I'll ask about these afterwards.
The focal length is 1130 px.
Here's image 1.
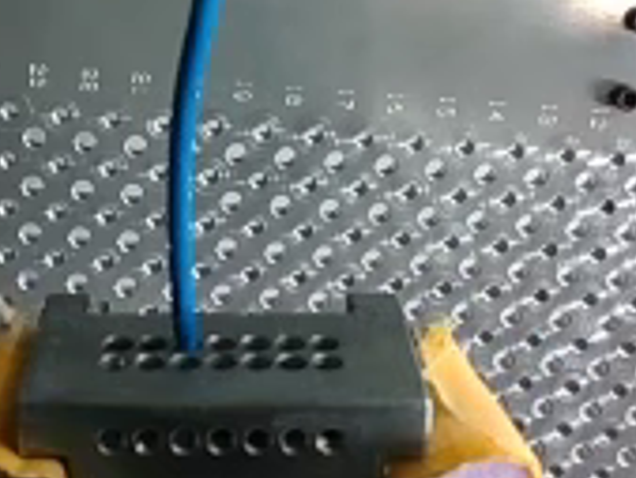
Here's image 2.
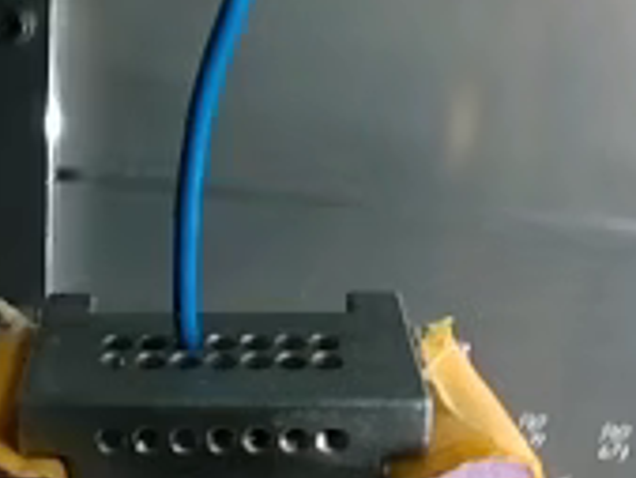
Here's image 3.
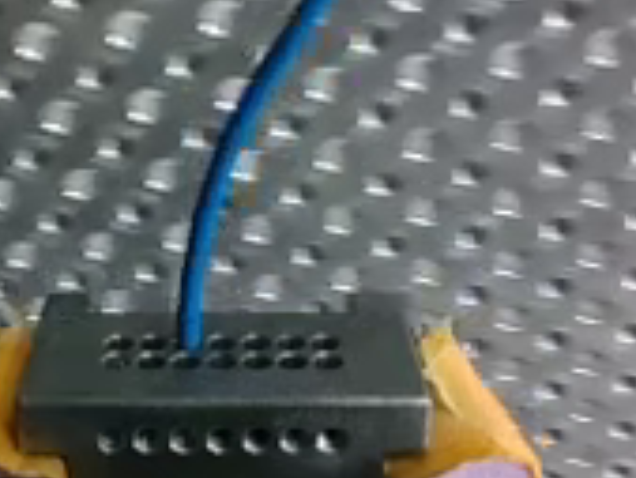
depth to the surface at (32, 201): 26.3 cm
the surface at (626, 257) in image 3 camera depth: 28.7 cm
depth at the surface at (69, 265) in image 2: 30.1 cm
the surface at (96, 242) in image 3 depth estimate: 27.4 cm
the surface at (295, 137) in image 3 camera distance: 25.5 cm
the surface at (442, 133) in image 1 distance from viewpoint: 45.2 cm
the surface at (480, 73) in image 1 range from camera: 44.5 cm
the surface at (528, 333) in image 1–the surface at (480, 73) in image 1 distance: 11.3 cm
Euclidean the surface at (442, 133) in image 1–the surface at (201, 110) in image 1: 9.5 cm
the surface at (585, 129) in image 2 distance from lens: 27.9 cm
